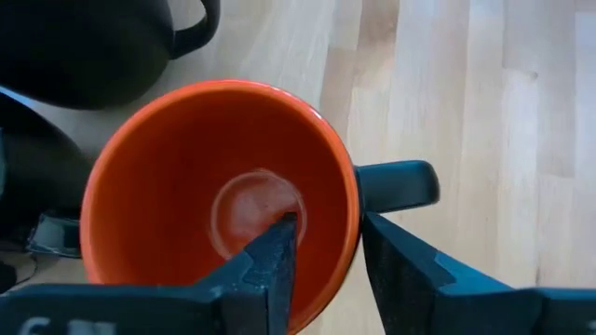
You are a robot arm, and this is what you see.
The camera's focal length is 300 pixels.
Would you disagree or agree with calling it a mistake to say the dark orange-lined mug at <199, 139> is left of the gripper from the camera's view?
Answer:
Disagree
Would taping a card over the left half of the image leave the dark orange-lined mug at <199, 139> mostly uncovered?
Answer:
No
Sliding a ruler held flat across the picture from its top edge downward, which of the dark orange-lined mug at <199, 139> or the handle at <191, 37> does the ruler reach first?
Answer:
The handle
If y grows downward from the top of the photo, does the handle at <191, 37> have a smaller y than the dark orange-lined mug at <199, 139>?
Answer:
Yes
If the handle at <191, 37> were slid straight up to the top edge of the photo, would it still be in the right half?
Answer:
No
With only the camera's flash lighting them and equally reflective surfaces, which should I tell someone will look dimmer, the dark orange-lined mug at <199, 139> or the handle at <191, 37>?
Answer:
The handle
